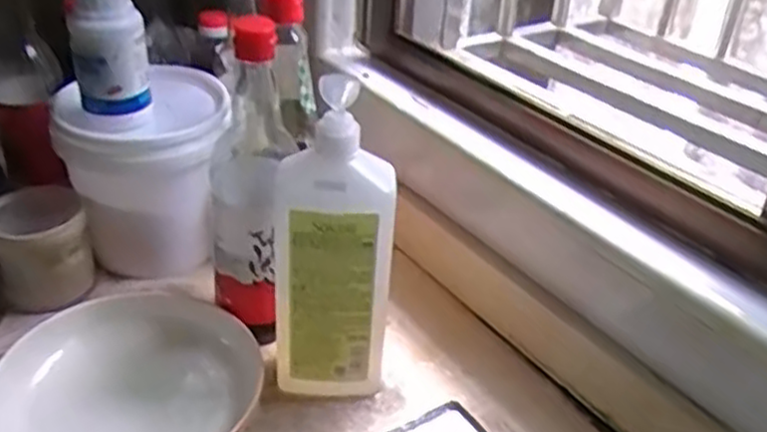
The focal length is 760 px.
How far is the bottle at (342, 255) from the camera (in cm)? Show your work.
Edge pixels: (334, 73), (334, 396)
Real span ~ 24.3 cm
Apparent span = 396 - 73 = 323 px
Distance = focal length * real span / apparent span = 760 * 24.3 / 323 = 57.2 cm
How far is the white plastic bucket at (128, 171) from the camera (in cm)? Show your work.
Edge pixels: (151, 64), (149, 278)
Real span ~ 20.8 cm
Apparent span = sqrt((151 - 149)**2 + (278 - 64)**2) = 214 px
Distance = focal length * real span / apparent span = 760 * 20.8 / 214 = 73.9 cm
